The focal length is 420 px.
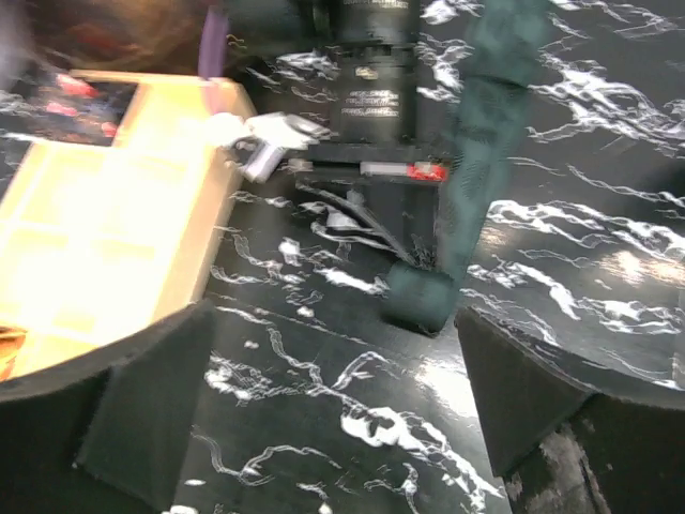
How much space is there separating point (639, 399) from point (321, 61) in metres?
0.412

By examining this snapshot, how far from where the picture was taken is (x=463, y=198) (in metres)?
0.329

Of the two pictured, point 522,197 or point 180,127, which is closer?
point 522,197

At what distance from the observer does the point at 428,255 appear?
0.293 metres

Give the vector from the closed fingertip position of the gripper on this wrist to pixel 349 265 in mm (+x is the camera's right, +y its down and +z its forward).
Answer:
(6, -16, 182)

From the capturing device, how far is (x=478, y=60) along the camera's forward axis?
35.5 cm

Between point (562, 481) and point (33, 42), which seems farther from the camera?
point (33, 42)

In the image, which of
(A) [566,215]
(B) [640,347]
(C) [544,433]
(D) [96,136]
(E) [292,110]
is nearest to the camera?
(C) [544,433]

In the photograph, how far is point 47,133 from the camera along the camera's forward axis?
1.172 ft

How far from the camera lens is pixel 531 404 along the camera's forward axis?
0.096 meters

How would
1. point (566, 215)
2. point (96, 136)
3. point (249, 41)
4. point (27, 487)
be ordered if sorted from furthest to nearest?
point (96, 136), point (566, 215), point (249, 41), point (27, 487)

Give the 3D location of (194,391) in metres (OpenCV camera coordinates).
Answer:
(-0.046, 0.040, 0.127)

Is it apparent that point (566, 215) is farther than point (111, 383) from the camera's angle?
Yes

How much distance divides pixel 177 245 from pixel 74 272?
3.32 inches

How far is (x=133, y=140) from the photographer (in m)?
0.343

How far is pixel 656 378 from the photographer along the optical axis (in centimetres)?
27.2

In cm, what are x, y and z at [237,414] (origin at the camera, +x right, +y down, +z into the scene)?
(-7.8, 11.3, 30.4)

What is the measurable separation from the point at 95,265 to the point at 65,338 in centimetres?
6.7

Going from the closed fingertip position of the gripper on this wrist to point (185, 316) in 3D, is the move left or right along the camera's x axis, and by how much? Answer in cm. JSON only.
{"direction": "left", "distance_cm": 4.5}

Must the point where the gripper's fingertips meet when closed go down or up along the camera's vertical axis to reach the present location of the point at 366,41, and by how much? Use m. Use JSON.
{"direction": "up", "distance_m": 0.145}

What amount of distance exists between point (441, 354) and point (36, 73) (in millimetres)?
425

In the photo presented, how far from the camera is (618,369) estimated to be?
277 mm

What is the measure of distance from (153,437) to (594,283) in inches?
11.93

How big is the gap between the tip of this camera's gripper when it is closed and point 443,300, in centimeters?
15.2

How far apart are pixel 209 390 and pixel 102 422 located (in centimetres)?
25.1

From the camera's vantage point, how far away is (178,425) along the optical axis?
0.377ft

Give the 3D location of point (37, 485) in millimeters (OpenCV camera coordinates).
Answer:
(-48, 35, 65)
